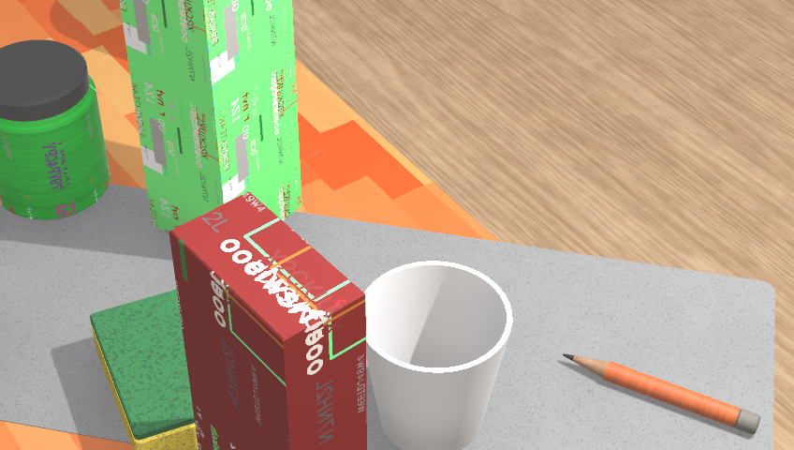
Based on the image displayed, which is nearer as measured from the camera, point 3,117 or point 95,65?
point 3,117

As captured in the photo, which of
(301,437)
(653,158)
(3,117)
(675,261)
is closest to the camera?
(301,437)

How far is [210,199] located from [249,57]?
9.6 cm

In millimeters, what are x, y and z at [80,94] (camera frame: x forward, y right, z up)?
(856, -194, 80)

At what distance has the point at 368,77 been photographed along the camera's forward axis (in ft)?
7.503

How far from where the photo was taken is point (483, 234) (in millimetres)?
896

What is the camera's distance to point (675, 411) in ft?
2.584

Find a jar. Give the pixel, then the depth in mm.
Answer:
[49,132], 849 mm

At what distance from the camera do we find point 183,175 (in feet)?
2.771

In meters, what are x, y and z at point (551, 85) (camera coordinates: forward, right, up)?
(2.274, 0.250, 0.226)

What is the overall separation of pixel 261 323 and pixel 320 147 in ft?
1.277

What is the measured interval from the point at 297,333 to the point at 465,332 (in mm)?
213

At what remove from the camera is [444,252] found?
2.894 feet

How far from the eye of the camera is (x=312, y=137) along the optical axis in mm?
968

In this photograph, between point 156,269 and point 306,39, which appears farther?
point 306,39

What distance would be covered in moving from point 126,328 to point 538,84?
1.563m

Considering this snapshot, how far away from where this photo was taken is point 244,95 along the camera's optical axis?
80.7 centimetres

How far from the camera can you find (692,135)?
218.1 cm
